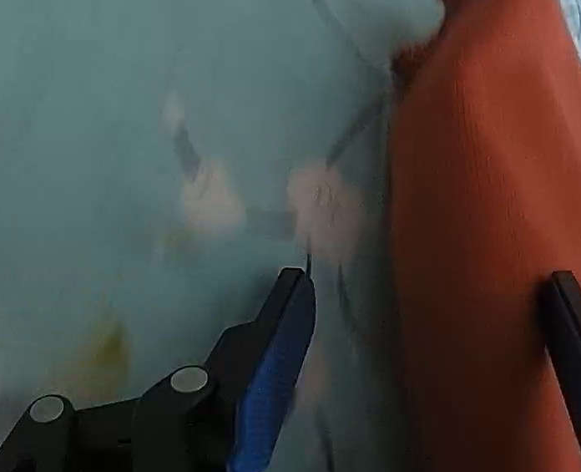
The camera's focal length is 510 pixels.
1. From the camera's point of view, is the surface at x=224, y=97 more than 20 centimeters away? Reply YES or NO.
NO
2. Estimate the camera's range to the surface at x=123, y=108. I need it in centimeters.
about 12.3 centimeters
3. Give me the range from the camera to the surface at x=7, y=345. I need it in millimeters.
about 95 millimeters
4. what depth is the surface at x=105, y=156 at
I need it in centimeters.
about 11.8 centimeters
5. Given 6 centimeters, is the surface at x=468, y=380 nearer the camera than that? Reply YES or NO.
NO
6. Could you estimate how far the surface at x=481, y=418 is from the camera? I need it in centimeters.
about 11.0 centimeters
